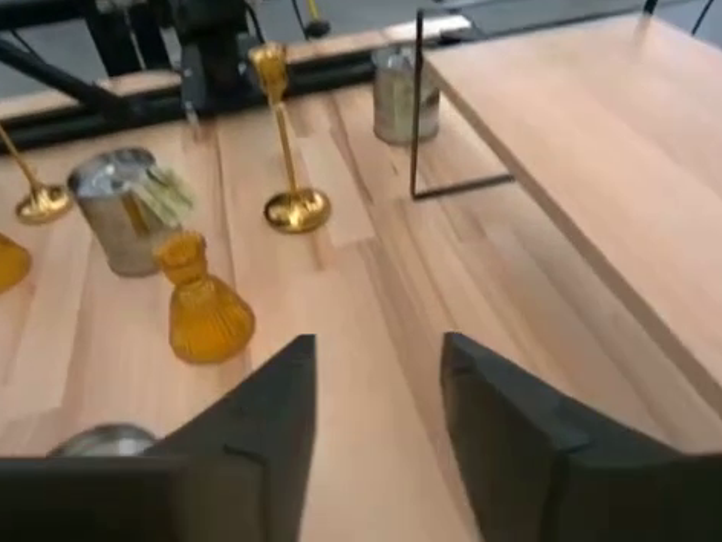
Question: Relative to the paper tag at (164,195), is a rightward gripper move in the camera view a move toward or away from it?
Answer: away from

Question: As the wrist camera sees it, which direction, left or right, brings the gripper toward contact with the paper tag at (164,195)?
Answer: left

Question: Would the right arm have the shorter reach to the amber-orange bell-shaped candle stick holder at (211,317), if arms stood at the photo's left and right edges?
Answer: no

